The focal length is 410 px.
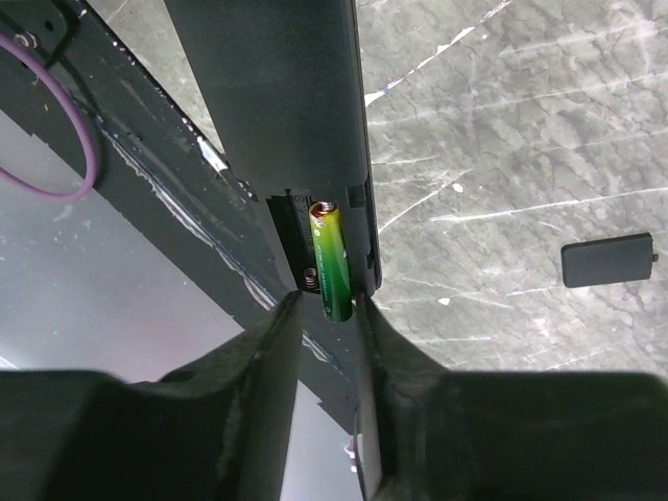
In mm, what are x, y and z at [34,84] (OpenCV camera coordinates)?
(-229, -123, 304)

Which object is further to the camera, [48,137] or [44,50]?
[48,137]

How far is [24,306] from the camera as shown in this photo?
0.47m

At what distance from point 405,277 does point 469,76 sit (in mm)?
162

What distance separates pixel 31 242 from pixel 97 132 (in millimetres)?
173

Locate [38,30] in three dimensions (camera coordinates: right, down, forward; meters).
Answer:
(-0.206, -0.147, 0.276)

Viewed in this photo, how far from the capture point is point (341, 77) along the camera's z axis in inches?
3.28

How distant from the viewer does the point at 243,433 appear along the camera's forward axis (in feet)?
0.23

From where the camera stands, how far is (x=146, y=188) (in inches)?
13.38

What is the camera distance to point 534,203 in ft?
0.94

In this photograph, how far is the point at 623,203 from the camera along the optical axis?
0.894 ft

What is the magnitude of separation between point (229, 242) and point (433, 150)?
0.621 ft

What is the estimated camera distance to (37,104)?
314 millimetres

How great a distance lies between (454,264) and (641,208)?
5.12 inches

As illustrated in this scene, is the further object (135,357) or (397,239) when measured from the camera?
(135,357)

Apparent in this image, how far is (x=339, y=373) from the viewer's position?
0.43m

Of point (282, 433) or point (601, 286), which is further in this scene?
point (601, 286)

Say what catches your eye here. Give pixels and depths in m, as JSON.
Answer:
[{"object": "green battery", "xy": [332, 262], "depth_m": 0.127}, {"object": "remote", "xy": [281, 105], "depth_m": 0.090}]
